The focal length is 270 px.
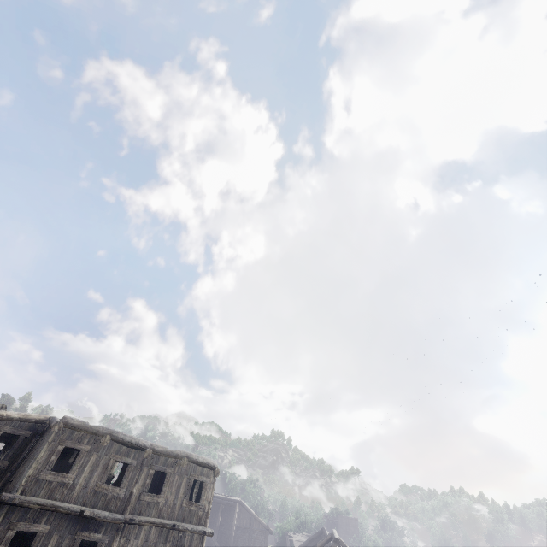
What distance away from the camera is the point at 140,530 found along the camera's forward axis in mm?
12578

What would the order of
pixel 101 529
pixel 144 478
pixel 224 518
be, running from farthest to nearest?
pixel 224 518, pixel 144 478, pixel 101 529

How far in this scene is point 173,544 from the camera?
13219 mm

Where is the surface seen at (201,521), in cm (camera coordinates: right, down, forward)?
(-383, 1316, 1450)

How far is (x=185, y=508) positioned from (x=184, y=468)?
172 cm

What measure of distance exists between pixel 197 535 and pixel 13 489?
28.6 feet

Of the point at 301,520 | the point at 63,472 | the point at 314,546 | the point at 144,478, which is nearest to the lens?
the point at 144,478

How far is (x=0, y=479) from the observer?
11.9 metres

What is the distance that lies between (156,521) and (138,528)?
806mm

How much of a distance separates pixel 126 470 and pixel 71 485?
2252mm

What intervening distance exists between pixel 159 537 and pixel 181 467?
2795 mm

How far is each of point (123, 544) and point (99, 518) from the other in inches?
63.6

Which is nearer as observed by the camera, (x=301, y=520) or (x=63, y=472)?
(x=63, y=472)

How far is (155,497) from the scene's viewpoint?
13500 millimetres

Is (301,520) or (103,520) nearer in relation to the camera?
(103,520)

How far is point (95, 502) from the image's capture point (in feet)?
39.4

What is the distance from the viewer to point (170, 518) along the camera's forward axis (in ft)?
44.7

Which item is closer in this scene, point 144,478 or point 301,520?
point 144,478

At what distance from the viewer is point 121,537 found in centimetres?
1204

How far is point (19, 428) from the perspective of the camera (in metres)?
13.0

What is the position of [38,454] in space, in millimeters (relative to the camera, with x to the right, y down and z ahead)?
(-9798, 7549, 11422)

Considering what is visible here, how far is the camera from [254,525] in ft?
135

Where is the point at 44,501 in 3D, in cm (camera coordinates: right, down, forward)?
(-912, 905, 1087)
